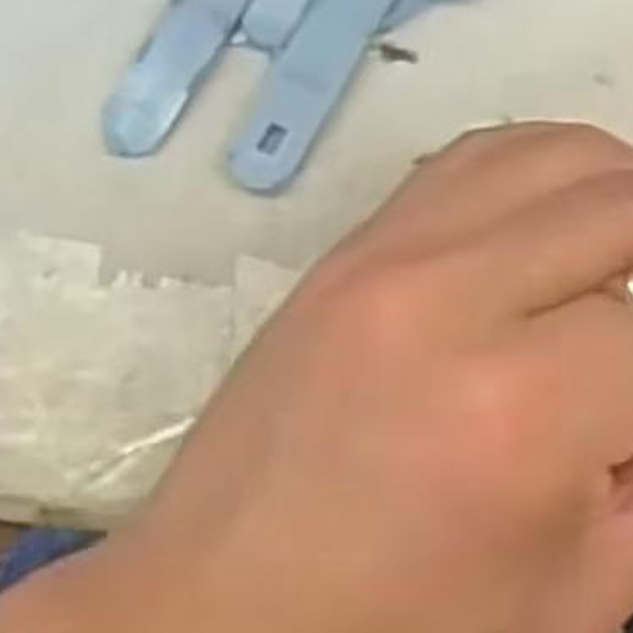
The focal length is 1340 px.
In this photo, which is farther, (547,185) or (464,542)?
(547,185)

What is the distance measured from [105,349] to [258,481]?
3.04 inches

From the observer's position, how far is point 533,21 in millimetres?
291

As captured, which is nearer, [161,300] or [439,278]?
[439,278]

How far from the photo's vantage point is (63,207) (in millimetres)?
289

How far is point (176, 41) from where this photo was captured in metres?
0.289

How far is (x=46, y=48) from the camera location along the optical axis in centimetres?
29.3

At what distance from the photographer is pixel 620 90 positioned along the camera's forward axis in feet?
0.944

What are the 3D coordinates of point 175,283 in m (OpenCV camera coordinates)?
(-0.030, -0.007, 0.287)

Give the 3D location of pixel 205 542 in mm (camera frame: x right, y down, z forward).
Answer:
(-18, 37, 223)

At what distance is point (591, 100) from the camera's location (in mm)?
288

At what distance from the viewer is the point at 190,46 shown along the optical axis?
288 mm

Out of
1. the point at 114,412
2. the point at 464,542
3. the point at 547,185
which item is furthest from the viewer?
the point at 114,412

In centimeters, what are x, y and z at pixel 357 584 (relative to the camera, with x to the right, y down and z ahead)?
(0.7, 4.2, 21.2)

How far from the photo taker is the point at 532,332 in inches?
8.16

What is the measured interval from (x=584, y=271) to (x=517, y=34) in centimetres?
9.3

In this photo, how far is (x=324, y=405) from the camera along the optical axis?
0.212m

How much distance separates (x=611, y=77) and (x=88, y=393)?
13.1 cm

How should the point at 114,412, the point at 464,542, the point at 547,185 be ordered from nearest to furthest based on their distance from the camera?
the point at 464,542 → the point at 547,185 → the point at 114,412

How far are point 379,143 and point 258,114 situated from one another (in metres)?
0.027

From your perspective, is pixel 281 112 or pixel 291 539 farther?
pixel 281 112

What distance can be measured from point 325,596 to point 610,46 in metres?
0.143
